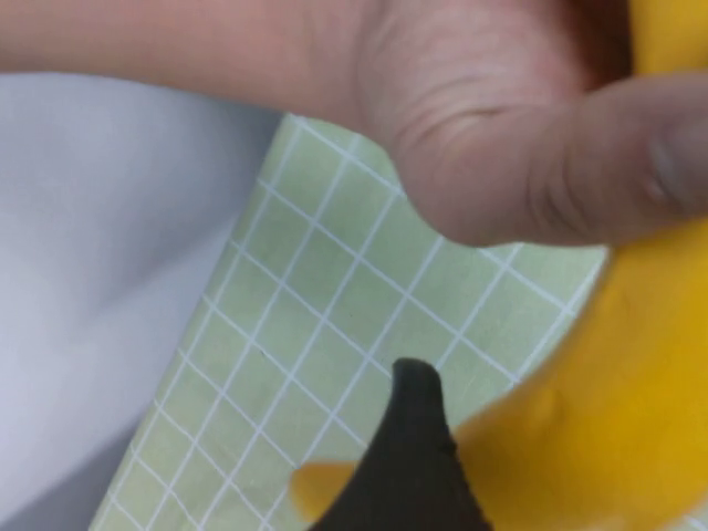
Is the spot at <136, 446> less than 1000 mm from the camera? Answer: Yes
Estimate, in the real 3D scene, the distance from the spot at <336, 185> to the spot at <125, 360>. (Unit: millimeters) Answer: Looks like 326 mm.
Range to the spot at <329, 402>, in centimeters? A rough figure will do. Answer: Depth: 45 cm.
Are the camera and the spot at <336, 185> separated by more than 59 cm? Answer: No
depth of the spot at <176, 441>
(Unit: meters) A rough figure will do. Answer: The spot at <176, 441> sits about 0.53 m away.
